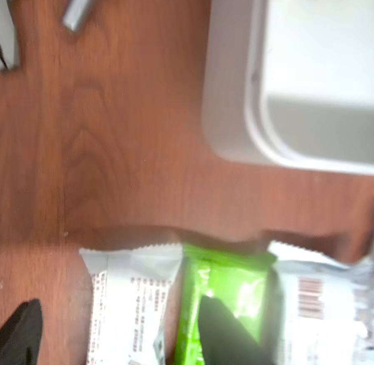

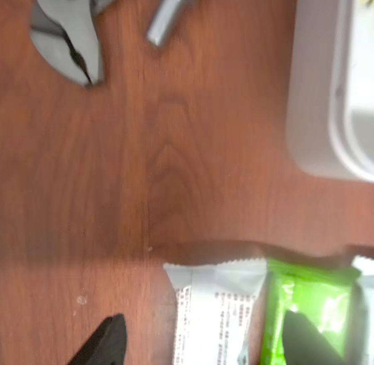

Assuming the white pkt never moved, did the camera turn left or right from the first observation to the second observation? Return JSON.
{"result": "left"}

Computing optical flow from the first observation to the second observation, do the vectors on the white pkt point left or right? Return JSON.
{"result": "right"}

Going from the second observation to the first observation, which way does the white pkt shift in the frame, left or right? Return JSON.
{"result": "left"}

